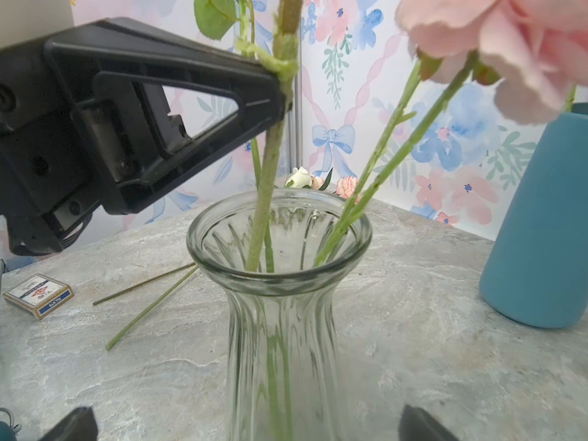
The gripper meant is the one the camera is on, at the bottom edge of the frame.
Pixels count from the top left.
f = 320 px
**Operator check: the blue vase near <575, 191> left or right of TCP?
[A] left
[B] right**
[B]

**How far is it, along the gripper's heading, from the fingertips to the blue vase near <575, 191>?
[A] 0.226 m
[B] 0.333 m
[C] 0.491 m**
[A]

